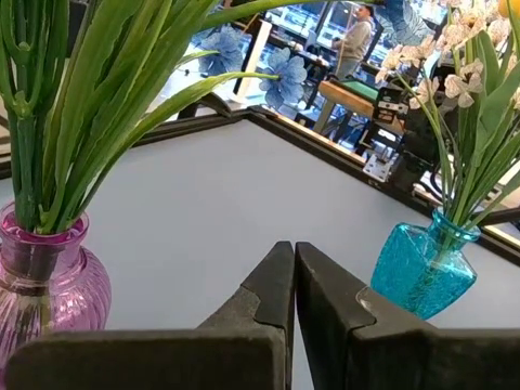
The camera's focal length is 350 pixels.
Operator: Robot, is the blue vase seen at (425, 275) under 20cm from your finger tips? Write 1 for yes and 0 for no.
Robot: 0
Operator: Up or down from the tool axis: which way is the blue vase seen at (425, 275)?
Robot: down
